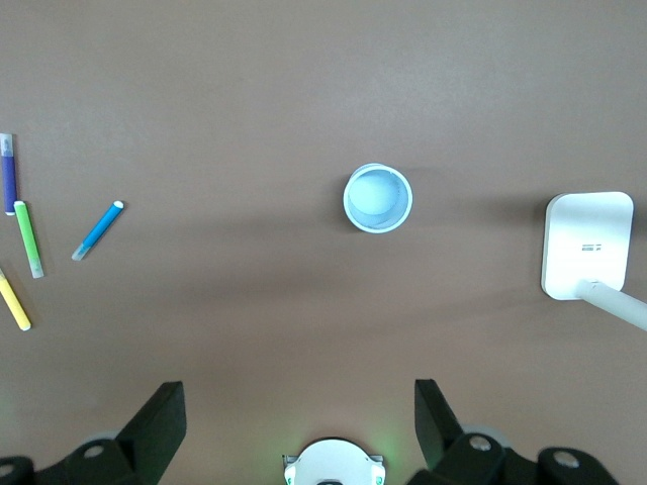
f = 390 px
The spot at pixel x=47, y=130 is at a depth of 618mm.
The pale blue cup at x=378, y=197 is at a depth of 605mm.
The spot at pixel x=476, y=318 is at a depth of 647mm.
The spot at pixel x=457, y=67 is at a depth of 559mm.
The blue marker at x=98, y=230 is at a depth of 641mm.
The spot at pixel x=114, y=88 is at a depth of 597mm.
